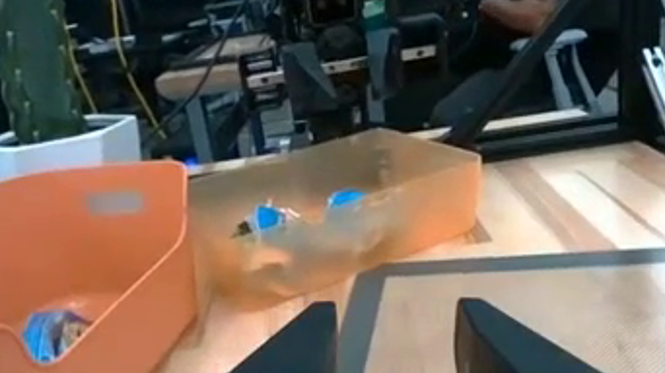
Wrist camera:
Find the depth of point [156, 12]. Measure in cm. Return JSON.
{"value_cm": 378.4}
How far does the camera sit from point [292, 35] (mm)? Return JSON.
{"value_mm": 568}
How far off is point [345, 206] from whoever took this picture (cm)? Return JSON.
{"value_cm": 50.8}
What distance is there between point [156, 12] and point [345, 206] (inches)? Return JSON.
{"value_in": 141.4}
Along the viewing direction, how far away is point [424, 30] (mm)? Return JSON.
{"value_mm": 581}
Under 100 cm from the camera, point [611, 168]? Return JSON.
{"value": true}
